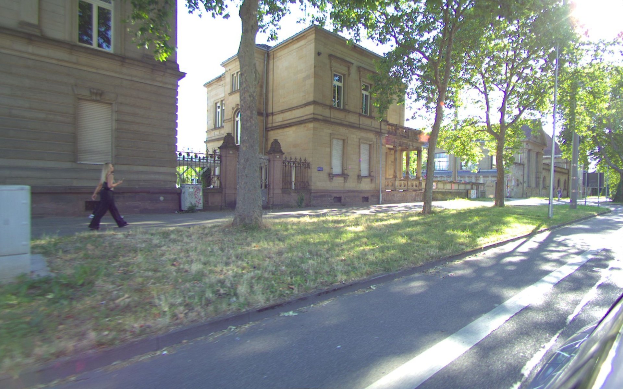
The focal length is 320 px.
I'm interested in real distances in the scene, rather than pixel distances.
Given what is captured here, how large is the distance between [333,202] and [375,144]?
5.31m

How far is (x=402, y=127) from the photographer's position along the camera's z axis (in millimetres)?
23872

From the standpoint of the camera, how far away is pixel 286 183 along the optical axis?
19.5 metres

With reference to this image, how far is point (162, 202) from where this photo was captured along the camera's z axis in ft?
41.0

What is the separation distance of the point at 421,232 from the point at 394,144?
15.0 m

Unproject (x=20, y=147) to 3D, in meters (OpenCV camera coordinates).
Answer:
(-8.75, -1.27, 9.82)

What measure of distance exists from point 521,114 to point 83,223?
29.7 metres

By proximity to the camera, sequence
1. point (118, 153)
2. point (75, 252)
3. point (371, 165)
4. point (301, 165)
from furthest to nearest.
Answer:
point (371, 165) → point (301, 165) → point (118, 153) → point (75, 252)

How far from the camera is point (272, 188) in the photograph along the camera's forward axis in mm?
16078

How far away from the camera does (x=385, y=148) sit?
25421 mm

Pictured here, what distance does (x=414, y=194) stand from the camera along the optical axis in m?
24.8

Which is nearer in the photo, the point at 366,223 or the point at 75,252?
the point at 75,252

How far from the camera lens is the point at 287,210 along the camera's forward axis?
47.7ft

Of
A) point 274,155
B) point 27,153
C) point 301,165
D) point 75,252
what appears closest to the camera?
point 75,252

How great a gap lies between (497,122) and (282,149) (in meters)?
19.3

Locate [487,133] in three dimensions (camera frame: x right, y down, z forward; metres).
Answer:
(14.58, -4.51, 26.08)

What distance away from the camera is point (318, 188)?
17976 mm

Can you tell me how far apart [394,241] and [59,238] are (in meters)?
7.50

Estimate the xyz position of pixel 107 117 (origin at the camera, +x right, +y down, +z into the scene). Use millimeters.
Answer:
(-7170, -2526, 11558)

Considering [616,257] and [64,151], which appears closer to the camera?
[616,257]

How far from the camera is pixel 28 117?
9931 millimetres

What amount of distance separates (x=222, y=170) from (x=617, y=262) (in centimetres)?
1313

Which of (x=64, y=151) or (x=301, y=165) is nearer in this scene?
(x=64, y=151)
